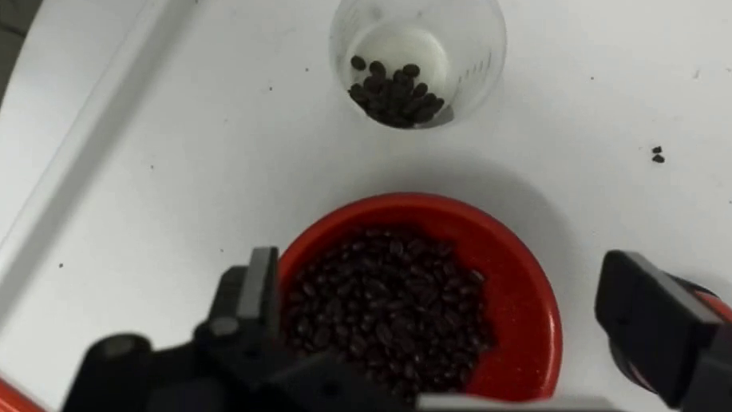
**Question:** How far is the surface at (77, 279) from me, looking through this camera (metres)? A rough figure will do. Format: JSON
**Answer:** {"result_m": 0.36}

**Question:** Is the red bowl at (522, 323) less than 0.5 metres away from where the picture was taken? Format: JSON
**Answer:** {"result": true}

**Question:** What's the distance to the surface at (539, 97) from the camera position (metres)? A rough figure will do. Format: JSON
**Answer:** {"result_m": 0.37}

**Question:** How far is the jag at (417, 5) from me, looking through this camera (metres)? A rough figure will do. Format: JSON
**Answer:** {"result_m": 0.36}

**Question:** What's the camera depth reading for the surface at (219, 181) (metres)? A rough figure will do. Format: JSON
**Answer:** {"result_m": 0.36}

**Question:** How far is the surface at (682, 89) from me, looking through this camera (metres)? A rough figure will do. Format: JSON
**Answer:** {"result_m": 0.37}

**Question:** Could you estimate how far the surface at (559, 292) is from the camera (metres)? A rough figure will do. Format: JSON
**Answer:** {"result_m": 0.38}

